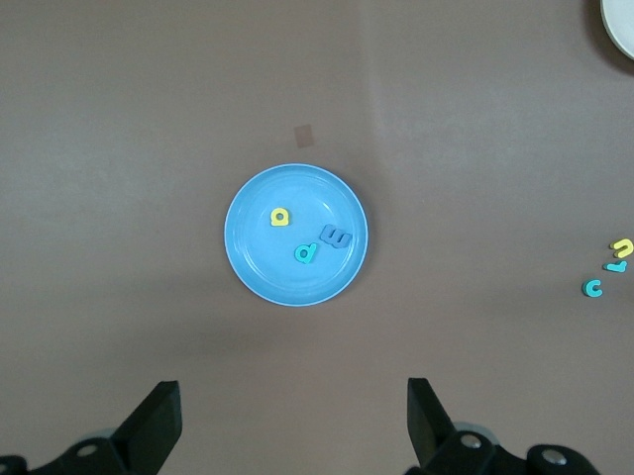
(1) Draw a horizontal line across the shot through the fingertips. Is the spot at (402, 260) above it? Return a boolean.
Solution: True.
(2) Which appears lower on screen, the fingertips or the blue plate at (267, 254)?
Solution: The fingertips.
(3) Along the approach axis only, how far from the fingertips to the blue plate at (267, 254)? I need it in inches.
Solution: About 15.4 in.
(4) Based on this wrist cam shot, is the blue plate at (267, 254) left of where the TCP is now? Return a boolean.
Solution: true
